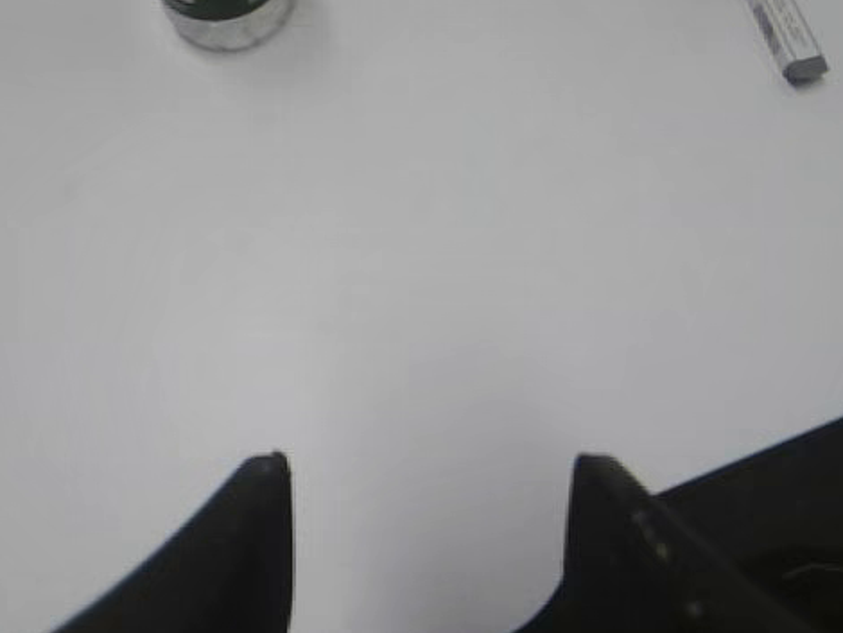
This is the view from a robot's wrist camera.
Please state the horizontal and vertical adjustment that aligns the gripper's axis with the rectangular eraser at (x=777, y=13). 6.3 inches to the right and 1.8 inches up
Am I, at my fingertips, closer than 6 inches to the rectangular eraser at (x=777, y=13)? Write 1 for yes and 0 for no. 0
